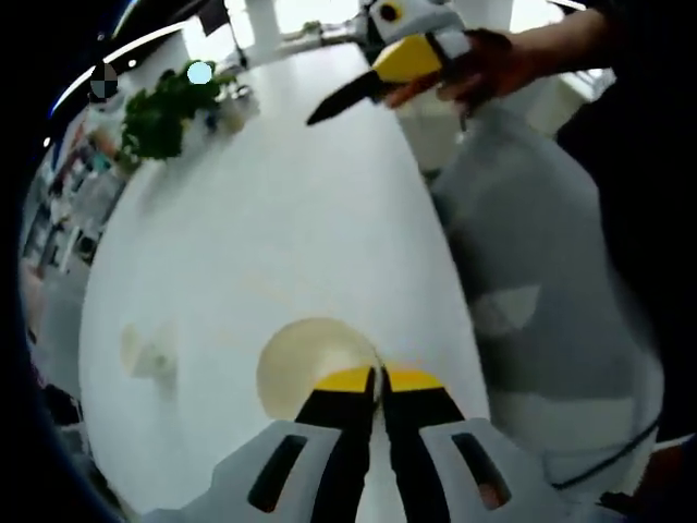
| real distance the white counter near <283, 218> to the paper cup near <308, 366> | 10.4 in |
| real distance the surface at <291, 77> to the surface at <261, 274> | 37.2 in |
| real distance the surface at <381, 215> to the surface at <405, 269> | 3.4 in |
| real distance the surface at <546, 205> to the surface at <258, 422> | 15.5 in |
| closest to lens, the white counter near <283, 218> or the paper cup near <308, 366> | the paper cup |
